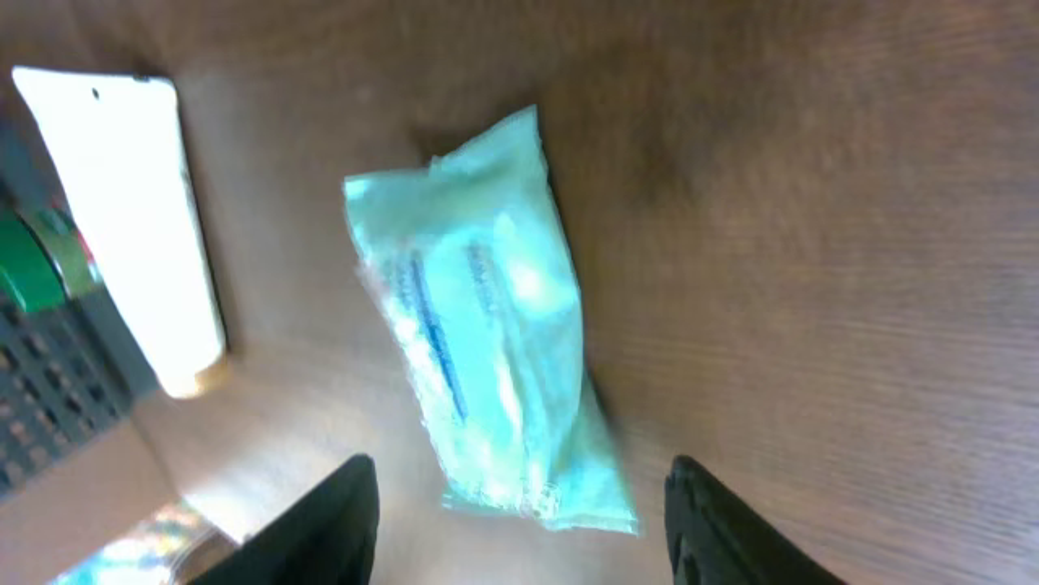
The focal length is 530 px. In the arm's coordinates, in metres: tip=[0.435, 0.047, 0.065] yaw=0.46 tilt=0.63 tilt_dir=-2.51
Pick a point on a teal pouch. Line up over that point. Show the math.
Teal pouch: pixel (456, 233)
Spot straight below the gripper: (670, 310)
Offset right in the image ≈ -0.053 m
Offset up in the image ≈ 0.019 m
Image right, in the arm's axes = (cos(yaw), sin(yaw)) = (cos(0.46), sin(0.46)) = (0.896, 0.444)
Image up, in the arm's axes = (-sin(yaw), cos(yaw)) = (-0.444, 0.896)
Move = offset right × image right + offset up × image up = -0.053 × (0.896, 0.444) + 0.019 × (-0.444, 0.896) = (-0.056, -0.007) m
New position = tip + move = (0.435, 0.047) + (-0.056, -0.007) = (0.379, 0.040) m
Length of the move = √((-0.056)² + (-0.007)²) = 0.056 m
Lined up to begin with (within 0.02 m)? 0.056 ≥ 0.02, so no
